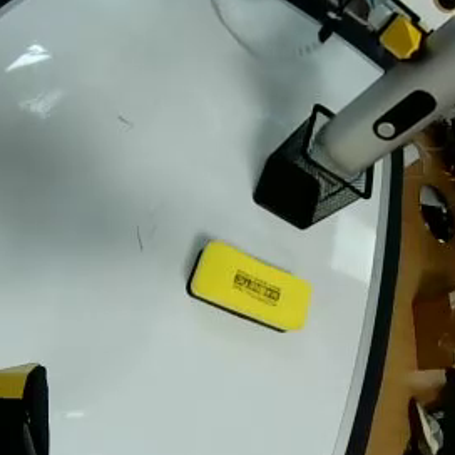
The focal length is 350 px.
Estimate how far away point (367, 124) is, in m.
0.249
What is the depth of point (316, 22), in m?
0.587
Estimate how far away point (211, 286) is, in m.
0.288
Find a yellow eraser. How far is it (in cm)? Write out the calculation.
Pixel: (231, 280)
Edges: (240, 315), (263, 263)
Span in the image = sqrt((263 - 240)^2 + (315 - 263)^2) = 57 px
True span: about 5.1 cm
Depth = focal length * true span / span in the image = 350 * 5.1 / 57 = 31.3 cm
